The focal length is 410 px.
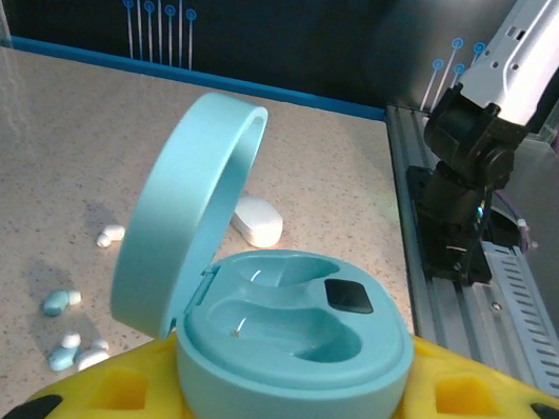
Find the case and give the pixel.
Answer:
(291,347)

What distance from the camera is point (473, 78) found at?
383 millimetres

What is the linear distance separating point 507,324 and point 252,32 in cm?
58.0

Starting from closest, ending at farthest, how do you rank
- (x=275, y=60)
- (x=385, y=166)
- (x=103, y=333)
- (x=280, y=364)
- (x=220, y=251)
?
(x=280, y=364) → (x=103, y=333) → (x=220, y=251) → (x=385, y=166) → (x=275, y=60)

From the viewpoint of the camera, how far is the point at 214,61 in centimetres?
73.7

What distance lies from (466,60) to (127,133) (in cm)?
54.5

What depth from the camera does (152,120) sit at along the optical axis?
1.891ft

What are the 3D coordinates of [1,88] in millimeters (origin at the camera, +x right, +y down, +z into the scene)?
(-398, -173, 588)

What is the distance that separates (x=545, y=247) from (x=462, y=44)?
36.0cm

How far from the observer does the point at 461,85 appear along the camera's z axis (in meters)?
0.394

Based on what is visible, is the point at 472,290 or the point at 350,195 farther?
the point at 350,195

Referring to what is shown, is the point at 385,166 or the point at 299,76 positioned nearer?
the point at 385,166

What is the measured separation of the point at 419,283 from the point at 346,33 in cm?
45.5

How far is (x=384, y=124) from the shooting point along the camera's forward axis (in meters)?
0.670

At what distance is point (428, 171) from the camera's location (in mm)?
557

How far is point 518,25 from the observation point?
349 mm

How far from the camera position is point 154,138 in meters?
0.541

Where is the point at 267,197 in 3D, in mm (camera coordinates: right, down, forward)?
(-13, -14, 475)
